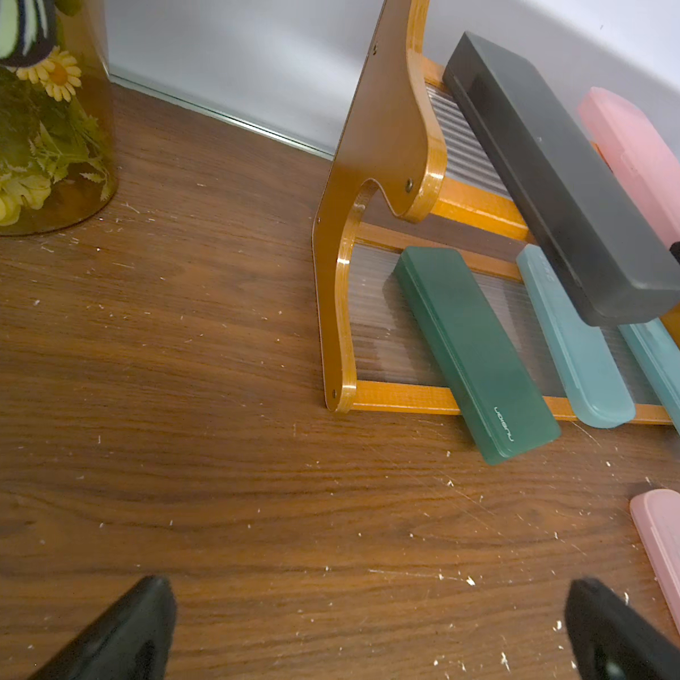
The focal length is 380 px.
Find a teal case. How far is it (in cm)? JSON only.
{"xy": [496, 392], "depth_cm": 30.6}
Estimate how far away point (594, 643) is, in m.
0.081
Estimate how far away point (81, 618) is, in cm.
18.6
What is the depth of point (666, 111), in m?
0.483
